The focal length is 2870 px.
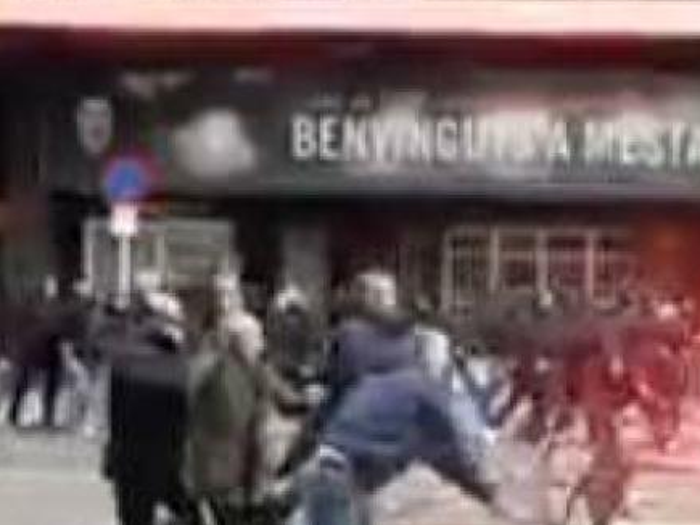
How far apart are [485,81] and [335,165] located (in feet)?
6.72

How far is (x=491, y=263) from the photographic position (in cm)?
3508

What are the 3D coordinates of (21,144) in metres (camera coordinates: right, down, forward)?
(-4.01, -1.44, 35.08)

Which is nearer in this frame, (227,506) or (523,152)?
(227,506)

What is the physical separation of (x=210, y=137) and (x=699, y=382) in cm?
702

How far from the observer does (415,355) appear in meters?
13.0

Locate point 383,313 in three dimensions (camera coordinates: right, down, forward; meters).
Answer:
(0.15, 0.23, 12.97)

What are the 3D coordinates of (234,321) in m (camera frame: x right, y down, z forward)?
(-0.56, 0.28, 13.79)

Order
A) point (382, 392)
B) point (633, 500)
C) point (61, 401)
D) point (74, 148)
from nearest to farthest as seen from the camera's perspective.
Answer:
1. point (382, 392)
2. point (633, 500)
3. point (61, 401)
4. point (74, 148)

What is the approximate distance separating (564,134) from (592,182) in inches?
26.4

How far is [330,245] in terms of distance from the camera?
116 feet

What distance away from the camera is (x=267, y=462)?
1408 centimetres

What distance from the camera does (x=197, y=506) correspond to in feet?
45.9

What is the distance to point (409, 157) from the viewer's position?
3415 cm

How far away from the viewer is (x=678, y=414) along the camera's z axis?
2721cm

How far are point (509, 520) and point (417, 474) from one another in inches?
203

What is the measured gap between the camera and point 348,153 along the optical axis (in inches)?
1349

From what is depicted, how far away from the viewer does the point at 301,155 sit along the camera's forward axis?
34.4 m

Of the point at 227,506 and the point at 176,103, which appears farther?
the point at 176,103

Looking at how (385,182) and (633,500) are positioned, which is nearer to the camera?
(633,500)

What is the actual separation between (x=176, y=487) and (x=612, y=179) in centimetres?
2030

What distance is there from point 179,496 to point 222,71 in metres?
20.7

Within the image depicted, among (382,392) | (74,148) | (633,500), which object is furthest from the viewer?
(74,148)
